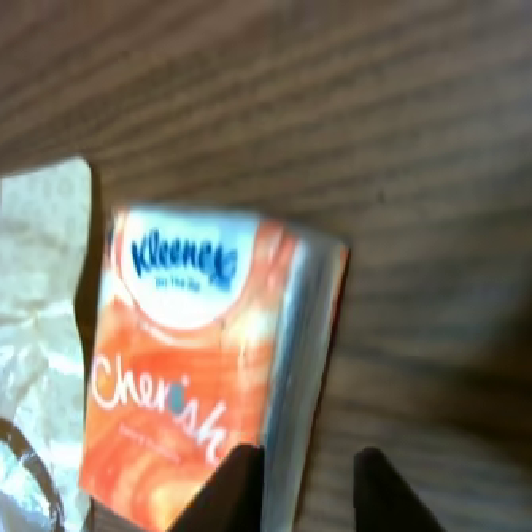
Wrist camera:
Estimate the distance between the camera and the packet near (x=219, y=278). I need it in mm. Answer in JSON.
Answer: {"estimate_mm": 105}
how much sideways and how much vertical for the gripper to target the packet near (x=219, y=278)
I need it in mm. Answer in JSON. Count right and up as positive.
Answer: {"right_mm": -19, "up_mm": 28}
